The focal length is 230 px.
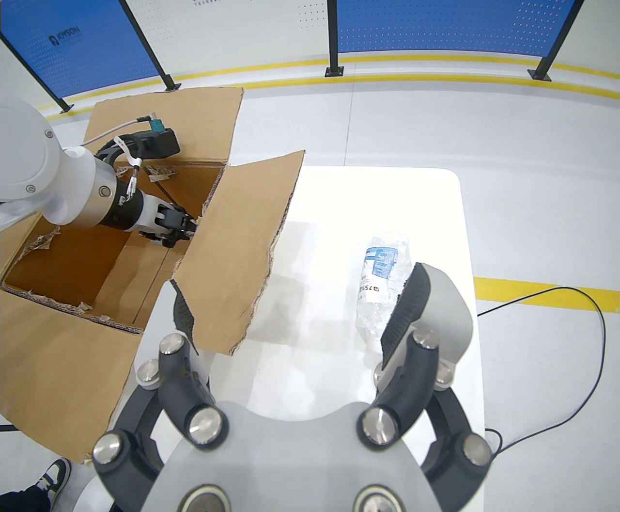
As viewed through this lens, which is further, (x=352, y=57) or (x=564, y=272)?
(x=352, y=57)

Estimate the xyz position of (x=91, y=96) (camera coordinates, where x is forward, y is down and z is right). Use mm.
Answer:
(2211, -1653, -2231)

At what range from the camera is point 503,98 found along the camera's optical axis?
1.482m

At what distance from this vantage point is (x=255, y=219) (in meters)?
0.254

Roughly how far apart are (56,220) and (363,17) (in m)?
2.162

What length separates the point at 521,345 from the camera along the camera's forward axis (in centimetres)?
81.1

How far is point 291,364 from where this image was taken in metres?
0.347

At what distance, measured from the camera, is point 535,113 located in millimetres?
1385

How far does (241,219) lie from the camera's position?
0.262m

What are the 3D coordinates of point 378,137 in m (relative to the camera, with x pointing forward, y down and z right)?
(1.439, -0.729, 0.442)

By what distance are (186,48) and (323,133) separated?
4.858ft

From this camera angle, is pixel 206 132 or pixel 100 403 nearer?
pixel 100 403

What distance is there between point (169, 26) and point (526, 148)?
8.699 ft

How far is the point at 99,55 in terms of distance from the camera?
6.130ft

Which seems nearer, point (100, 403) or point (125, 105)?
point (100, 403)

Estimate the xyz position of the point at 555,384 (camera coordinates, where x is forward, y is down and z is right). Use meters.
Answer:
(0.736, 0.439, 0.850)

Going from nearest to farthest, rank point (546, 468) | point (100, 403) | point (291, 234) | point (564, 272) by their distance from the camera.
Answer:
1. point (100, 403)
2. point (291, 234)
3. point (546, 468)
4. point (564, 272)

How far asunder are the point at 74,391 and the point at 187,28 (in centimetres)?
251.2

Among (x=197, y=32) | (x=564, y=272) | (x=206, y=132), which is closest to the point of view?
(x=206, y=132)

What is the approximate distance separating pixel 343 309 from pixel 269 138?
1511 mm

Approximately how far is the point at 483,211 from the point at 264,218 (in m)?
1.250

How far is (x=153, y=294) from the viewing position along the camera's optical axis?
16.82 inches

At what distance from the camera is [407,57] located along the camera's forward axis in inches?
67.56
